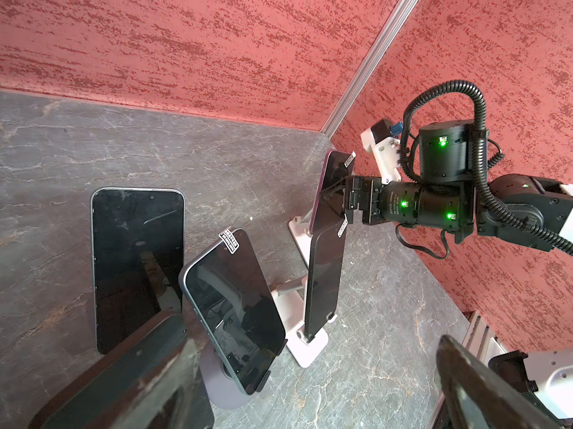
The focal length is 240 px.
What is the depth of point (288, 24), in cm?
54.5
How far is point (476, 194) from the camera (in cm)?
28.1
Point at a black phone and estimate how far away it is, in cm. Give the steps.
Position in the image: (330, 209)
Edge pixels: (314, 335), (338, 151)
Apparent span = sqrt((338 - 314)**2 + (335 - 151)**2) = 186 px
Real span ~ 27.4 cm
Distance = focal length * real span / apparent span = 240 * 27.4 / 186 = 35.4 cm
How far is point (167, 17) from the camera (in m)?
0.417
